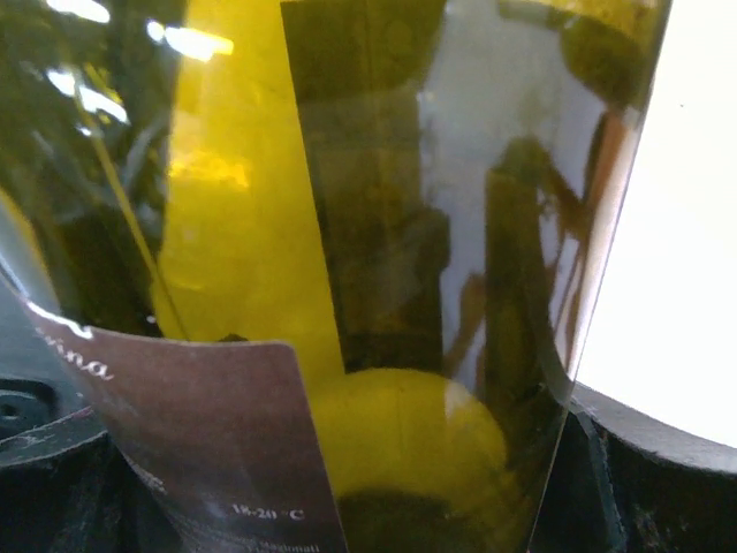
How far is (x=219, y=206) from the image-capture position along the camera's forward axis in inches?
1.89

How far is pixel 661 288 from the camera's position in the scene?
224 mm

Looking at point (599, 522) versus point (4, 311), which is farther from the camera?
point (4, 311)

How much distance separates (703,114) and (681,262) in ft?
0.21

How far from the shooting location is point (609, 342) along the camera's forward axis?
0.769 ft

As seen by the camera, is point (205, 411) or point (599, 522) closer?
point (205, 411)

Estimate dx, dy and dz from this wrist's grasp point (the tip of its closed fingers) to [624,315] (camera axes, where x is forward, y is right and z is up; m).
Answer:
(0.080, 0.120, 0.003)

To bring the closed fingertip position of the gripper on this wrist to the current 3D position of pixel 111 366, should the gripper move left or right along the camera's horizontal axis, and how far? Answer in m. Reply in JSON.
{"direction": "left", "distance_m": 0.029}

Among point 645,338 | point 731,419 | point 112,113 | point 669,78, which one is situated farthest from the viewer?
point 731,419

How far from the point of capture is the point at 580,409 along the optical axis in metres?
0.09

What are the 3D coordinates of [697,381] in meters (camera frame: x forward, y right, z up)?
(0.250, 0.170, -0.054)

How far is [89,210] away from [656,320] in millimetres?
247

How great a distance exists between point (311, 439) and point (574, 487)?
57mm

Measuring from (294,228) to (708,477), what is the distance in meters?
0.05

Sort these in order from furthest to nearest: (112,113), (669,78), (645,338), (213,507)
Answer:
(645,338) → (669,78) → (213,507) → (112,113)

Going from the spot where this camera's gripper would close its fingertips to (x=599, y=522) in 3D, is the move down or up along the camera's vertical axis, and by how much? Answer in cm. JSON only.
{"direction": "down", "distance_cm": 1.8}

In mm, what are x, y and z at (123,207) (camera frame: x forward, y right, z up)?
(49, -24, 7)

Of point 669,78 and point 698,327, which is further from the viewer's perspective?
point 698,327

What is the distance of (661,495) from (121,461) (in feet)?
0.25

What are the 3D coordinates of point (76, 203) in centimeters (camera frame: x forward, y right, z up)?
(4.9, -2.8, 0.7)

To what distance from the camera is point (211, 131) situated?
0.05 m

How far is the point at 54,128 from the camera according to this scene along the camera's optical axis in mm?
46

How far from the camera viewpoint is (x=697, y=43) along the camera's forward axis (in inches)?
7.09

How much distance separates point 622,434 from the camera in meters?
0.08

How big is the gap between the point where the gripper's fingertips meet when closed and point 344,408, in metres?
0.09

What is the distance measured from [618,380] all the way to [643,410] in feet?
0.09

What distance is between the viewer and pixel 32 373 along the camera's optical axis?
0.21 meters
